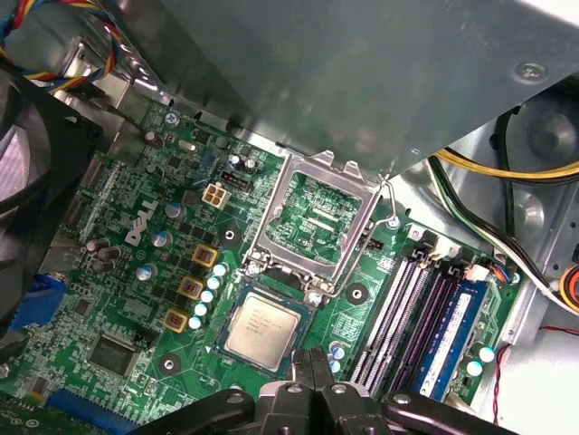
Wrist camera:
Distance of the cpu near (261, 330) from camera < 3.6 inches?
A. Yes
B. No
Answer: B.
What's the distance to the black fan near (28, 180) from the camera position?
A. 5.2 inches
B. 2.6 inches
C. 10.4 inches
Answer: A.
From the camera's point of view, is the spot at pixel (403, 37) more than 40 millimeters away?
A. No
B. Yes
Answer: B.
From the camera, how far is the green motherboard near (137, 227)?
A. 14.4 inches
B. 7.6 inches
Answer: B.
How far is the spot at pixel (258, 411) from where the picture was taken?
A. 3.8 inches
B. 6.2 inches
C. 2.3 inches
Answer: A.
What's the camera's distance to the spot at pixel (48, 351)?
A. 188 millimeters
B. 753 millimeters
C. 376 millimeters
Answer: A.
